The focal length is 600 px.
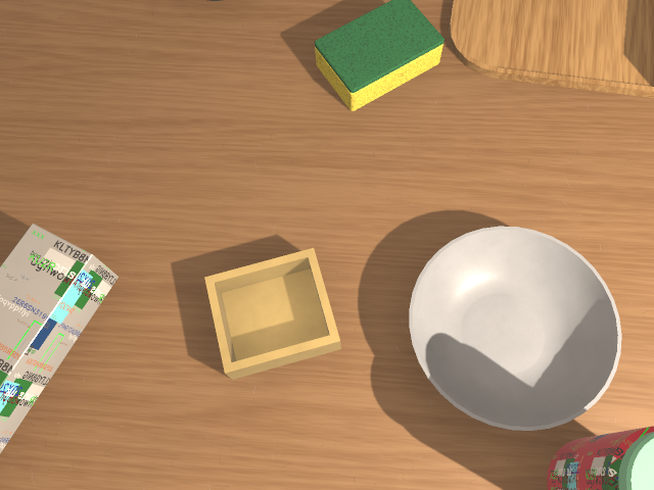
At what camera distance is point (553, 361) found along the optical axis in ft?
1.71

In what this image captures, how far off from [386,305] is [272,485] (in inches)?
7.21

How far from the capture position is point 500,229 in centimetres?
52.8

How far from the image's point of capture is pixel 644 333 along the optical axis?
534 mm

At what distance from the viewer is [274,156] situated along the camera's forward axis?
0.61 metres

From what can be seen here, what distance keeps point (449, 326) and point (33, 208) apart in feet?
1.39

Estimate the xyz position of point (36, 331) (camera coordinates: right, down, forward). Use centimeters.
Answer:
(-23.8, 7.1, 49.2)

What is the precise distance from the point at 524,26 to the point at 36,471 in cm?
64.9

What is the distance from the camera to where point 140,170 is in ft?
2.01

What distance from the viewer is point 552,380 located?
0.51 meters

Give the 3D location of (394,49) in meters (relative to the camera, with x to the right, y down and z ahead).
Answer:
(0.069, -0.198, 0.608)

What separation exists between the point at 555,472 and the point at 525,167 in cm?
28.4

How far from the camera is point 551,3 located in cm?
66.5

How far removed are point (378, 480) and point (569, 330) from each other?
210mm

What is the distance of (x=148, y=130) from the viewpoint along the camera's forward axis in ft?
2.07

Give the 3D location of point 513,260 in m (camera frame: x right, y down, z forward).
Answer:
(0.168, 0.014, 0.544)

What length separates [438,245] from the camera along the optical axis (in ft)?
1.87
